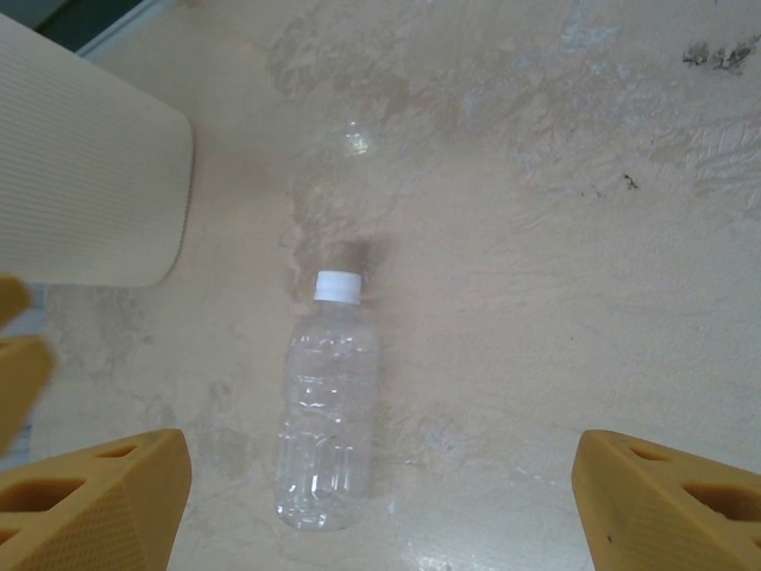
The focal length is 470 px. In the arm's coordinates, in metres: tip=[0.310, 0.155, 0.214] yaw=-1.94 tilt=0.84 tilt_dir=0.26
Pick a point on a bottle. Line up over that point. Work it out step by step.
Bottle: at (326, 415)
Going straight down, the gripper lands at: (582, 397)
Error right in the image: about -0.145 m
Error up in the image: about -0.014 m
Image right, in the arm's axes = (cos(yaw), sin(yaw)) = (cos(-1.94), sin(-1.94)) = (-0.361, -0.933)
Image up, in the arm's axes = (-sin(yaw), cos(yaw)) = (0.933, -0.361)
Move = error right * image right + error up * image up = -0.145 * (-0.361, -0.933) + (-0.014) * (0.933, -0.361) = (0.039, 0.140) m
New position = tip + move = (0.310, 0.155) + (0.039, 0.140) = (0.349, 0.295) m
Length of the move = sqrt(0.039^2 + 0.140^2) = 0.145 m
Lined up to begin with (within 0.02 m)? 0.145 >= 0.02, so no
